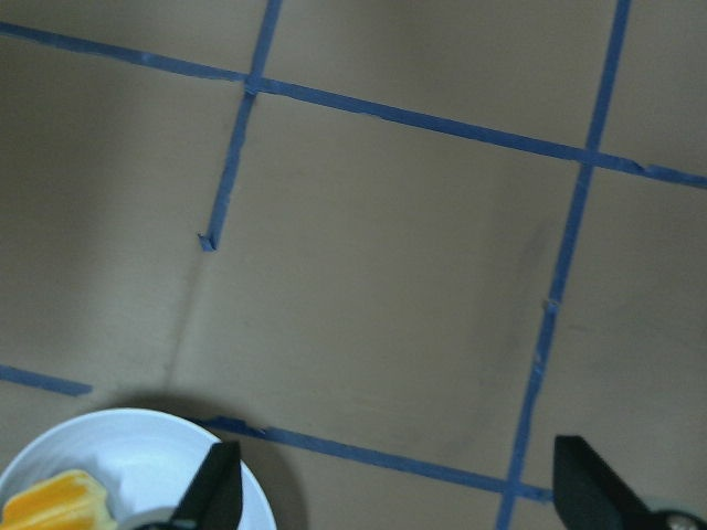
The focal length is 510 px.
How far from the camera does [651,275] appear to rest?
360mm

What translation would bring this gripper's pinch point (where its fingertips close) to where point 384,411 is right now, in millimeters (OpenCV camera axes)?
(9, 45, 200)

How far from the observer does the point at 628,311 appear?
0.360 metres

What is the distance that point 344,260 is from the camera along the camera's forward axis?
36.2 centimetres

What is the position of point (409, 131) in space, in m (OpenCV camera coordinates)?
(0.038, -0.094, 0.363)

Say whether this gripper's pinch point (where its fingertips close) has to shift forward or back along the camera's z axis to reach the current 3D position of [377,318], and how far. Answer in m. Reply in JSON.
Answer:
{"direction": "forward", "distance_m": 0.201}

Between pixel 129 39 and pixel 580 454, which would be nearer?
pixel 580 454

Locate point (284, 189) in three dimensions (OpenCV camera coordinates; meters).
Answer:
(-0.050, -0.054, 0.363)

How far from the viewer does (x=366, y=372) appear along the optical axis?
361mm

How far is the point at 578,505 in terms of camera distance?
129 mm

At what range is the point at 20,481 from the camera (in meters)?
0.341

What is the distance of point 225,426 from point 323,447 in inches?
2.75

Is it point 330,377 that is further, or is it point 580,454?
point 330,377

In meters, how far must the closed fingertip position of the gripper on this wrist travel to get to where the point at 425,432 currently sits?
0.212

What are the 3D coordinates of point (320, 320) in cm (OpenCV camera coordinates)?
(-2.5, 3.9, 36.2)

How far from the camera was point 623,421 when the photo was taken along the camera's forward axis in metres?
0.359

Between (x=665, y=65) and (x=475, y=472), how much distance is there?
317 mm

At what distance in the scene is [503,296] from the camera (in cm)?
36.1

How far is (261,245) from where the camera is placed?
1.189 ft

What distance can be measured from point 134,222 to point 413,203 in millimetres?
198

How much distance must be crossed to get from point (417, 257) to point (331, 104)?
0.407ft

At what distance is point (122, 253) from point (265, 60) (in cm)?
17.1

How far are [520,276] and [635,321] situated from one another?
0.087m

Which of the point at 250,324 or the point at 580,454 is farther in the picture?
the point at 250,324

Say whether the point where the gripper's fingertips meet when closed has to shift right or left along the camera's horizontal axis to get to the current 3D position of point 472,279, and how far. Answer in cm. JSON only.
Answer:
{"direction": "right", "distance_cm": 7.0}
